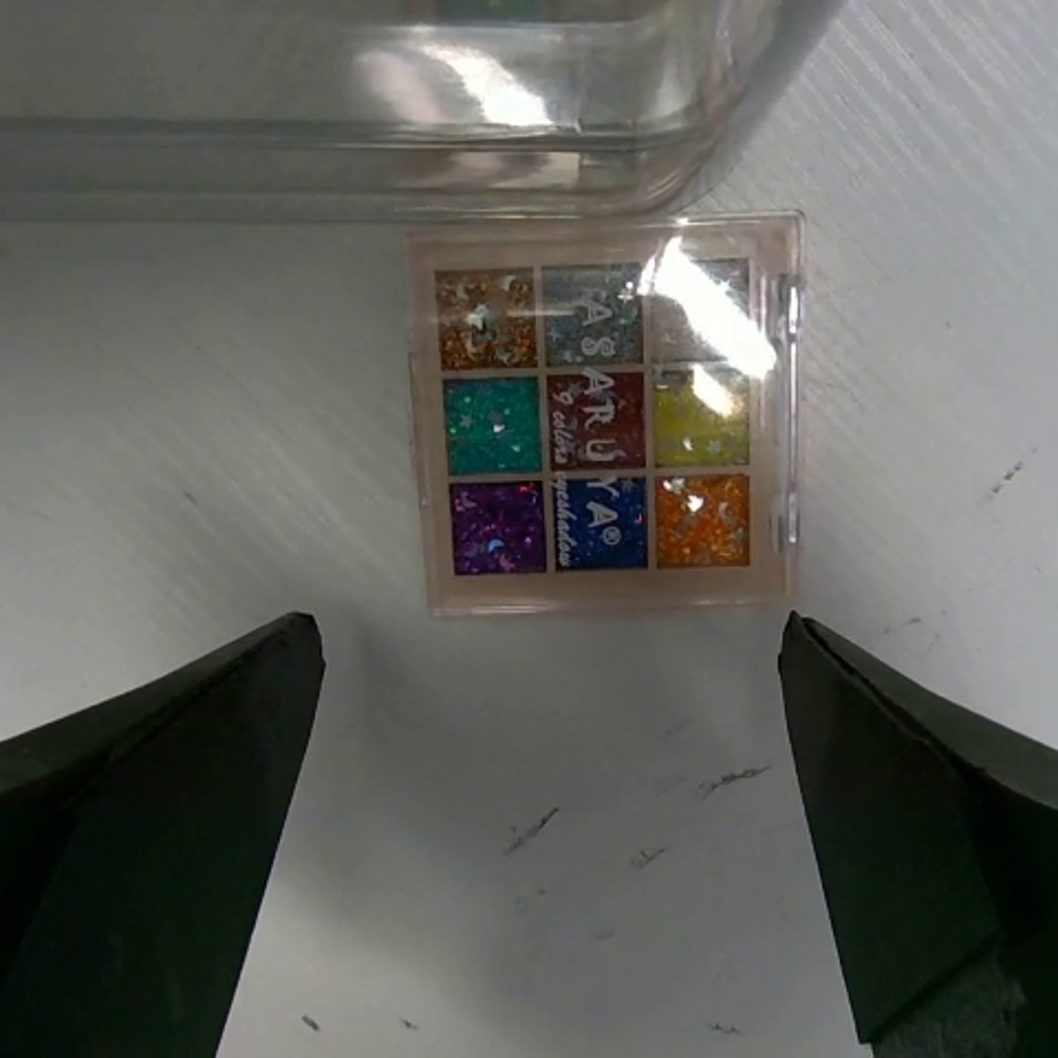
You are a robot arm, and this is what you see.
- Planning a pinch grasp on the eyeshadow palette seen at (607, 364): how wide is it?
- 0.069 m
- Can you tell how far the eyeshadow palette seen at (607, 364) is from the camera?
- 0.157 m
